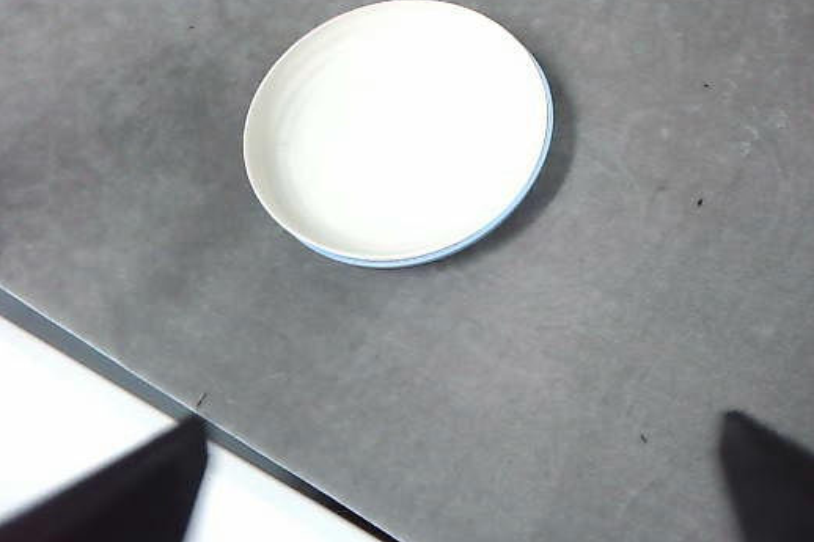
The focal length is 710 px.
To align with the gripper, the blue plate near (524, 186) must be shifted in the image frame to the left.
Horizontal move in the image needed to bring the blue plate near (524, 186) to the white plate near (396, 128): left.
